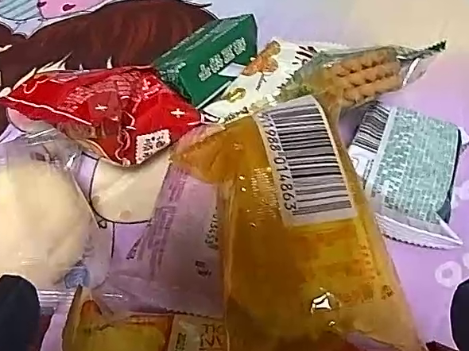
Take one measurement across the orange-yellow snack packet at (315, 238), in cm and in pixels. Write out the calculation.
Actual size: about 4.9 cm
Opposite edges: (221, 262), (375, 224)
Apparent size = sqrt((375 - 221)^2 + (262 - 224)^2) = 159 px
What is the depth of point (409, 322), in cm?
14.1
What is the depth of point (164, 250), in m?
0.18
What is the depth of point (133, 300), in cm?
18.5
